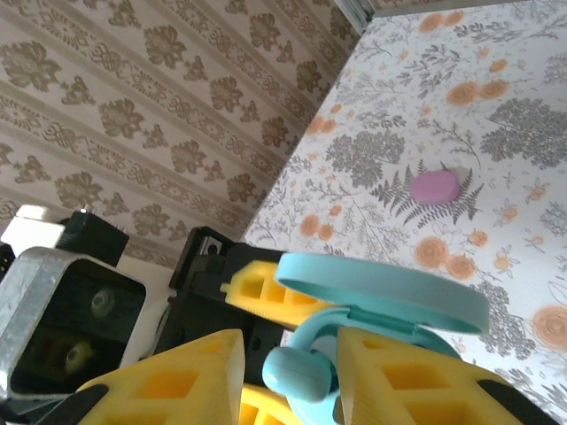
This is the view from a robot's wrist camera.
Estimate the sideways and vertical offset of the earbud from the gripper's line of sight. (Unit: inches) Right by 0.1 inches, then down by 0.6 inches
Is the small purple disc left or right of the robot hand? Right
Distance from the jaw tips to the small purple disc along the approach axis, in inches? 13.4 inches
